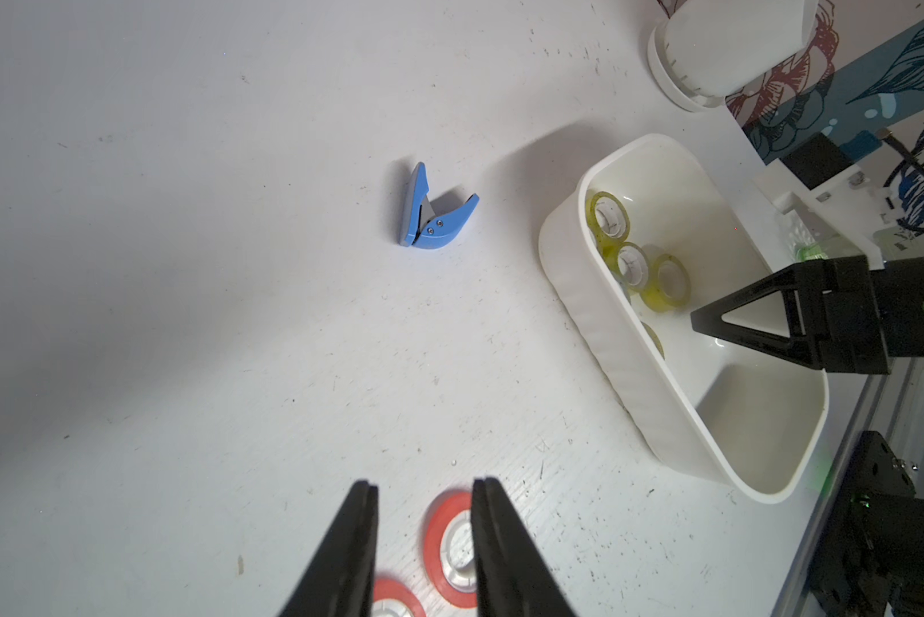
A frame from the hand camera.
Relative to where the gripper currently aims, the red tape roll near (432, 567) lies 3 millimetres right and 153 millimetres down.
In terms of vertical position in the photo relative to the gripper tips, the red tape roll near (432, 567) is further down.
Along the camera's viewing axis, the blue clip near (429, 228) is 263 millimetres out.
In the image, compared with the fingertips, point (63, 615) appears lower.
